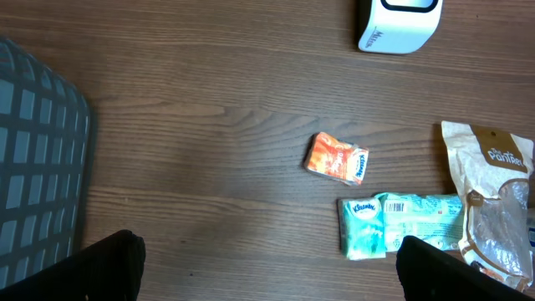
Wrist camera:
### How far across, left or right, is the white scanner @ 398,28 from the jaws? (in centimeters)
16.4 centimeters to the right.

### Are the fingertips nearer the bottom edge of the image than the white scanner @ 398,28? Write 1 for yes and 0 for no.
1.

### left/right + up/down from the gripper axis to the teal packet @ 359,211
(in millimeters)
116 millimeters to the right, then 149 millimeters down.

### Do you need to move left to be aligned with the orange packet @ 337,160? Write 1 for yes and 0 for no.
0

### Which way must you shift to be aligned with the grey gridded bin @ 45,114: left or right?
Left.

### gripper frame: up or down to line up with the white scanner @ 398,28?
Up.

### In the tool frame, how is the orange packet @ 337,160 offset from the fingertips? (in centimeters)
8.7 centimeters to the right, then 9.0 centimeters down, then 23.7 centimeters forward.

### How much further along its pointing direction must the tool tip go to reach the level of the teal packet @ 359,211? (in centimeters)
20.6 centimeters.

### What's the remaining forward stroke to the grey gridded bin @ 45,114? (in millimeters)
161 millimeters.

